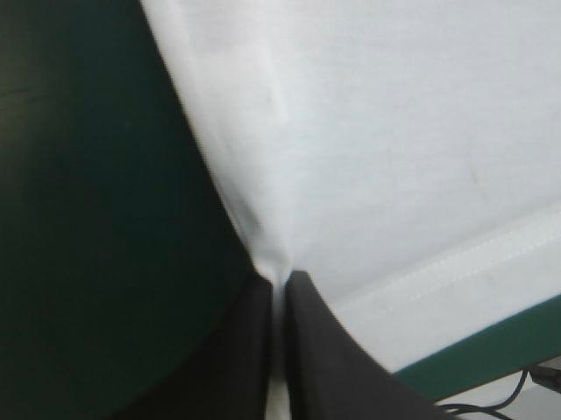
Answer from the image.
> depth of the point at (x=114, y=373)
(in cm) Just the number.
14.7
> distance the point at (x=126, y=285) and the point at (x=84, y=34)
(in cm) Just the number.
7.3
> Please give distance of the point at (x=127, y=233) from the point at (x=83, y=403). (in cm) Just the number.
6.9
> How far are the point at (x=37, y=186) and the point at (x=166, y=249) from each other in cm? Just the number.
3.9
